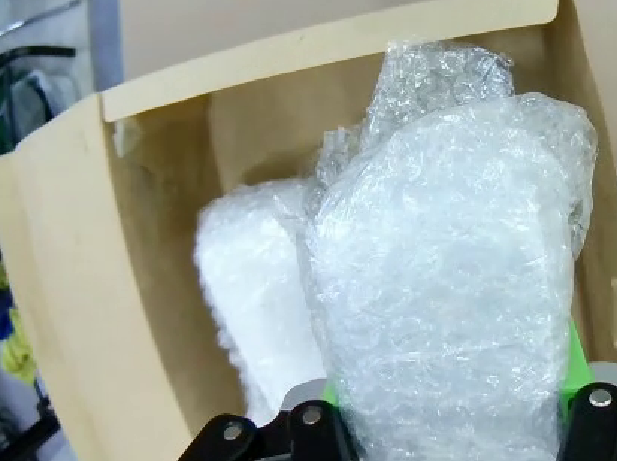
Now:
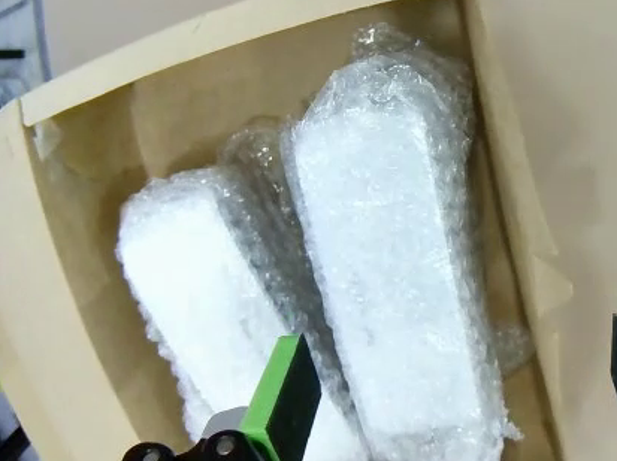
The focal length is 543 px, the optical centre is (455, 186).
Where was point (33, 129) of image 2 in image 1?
[113, 125]
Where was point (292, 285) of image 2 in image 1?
hidden
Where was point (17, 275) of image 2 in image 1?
[78, 271]
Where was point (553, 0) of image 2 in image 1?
out of view
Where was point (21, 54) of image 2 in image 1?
[72, 52]
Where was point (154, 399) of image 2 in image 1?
[213, 405]
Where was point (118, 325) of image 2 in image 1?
[184, 330]
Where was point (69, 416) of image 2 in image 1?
[116, 416]
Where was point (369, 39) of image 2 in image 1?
[458, 64]
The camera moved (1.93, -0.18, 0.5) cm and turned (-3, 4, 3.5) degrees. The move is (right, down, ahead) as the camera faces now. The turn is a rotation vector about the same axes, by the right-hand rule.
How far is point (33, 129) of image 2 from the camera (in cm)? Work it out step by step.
Match in image 1: (113, 125)
Lens distortion: too large to triangulate
Depth by eye ≈ 17.3 cm
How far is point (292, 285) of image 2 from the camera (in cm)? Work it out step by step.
Match in image 1: hidden, so can't triangulate
Depth by eye ≈ 21.5 cm
